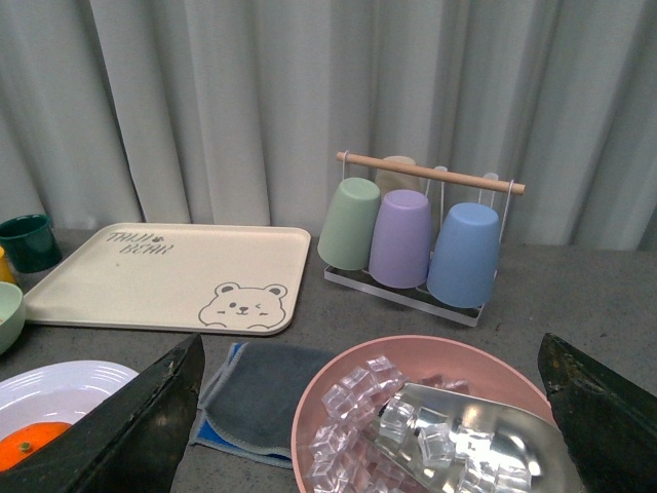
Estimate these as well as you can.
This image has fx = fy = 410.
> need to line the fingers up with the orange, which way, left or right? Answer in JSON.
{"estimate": "left"}
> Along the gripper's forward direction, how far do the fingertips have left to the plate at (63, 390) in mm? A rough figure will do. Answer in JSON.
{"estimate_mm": 211}
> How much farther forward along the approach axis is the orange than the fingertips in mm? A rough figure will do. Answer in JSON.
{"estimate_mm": 134}
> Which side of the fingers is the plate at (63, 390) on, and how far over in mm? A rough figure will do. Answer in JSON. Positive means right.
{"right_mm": -281}
